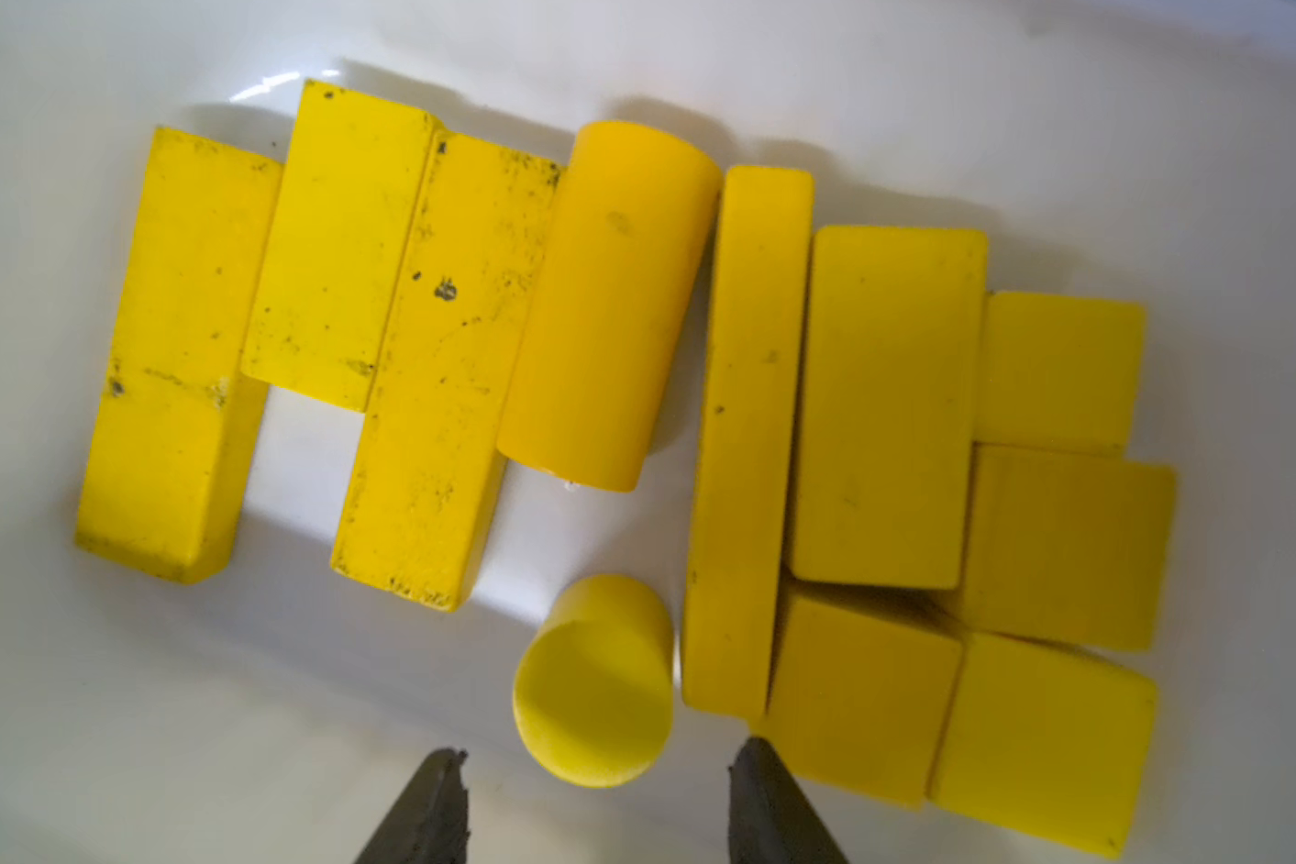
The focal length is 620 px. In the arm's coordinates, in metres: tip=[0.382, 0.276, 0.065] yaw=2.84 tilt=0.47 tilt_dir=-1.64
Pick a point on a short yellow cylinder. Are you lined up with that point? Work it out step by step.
Short yellow cylinder: pixel (594, 686)
Going straight down, the gripper lands at: (605, 744)
Gap right in the picture: about -0.003 m
Gap up in the picture: about 0.010 m
Picture right, in the arm's axes = (cos(yaw), sin(yaw)) = (cos(2.84), sin(2.84)) = (-0.955, 0.297)
Picture up, in the arm's axes = (-sin(yaw), cos(yaw)) = (-0.297, -0.955)
Move = gap right * picture right + gap up * picture up = -0.003 * (-0.955, 0.297) + 0.010 * (-0.297, -0.955) = (0.000, -0.010) m
Goal = tip + move = (0.382, 0.276) + (0.000, -0.010) = (0.382, 0.266) m
Distance to move = sqrt(0.000^2 + (-0.010)^2) = 0.010 m
Lined up (within 0.02 m)? 0.010 < 0.02, so yes
